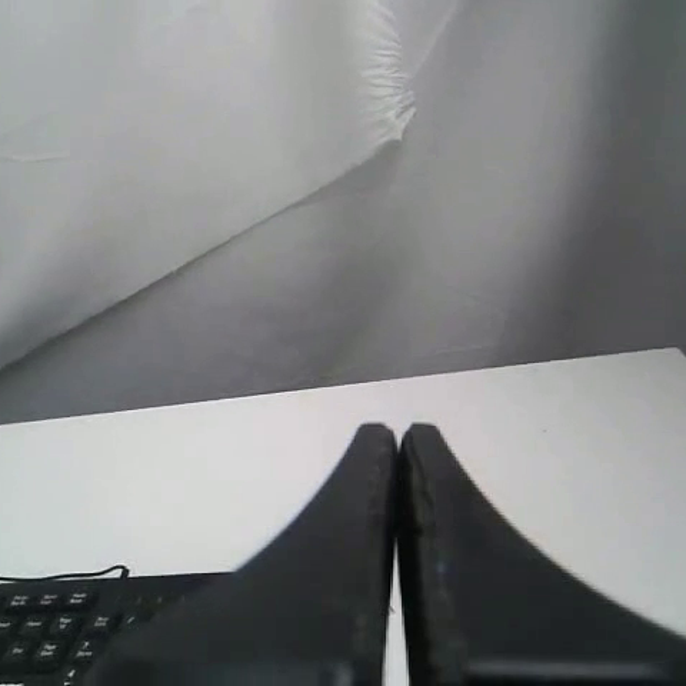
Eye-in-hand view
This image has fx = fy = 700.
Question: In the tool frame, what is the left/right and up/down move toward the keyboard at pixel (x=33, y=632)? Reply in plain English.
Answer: Shift 7.7 inches left and 8.9 inches down.

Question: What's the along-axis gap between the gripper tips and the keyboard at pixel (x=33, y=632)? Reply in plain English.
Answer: Estimated 8.2 inches.

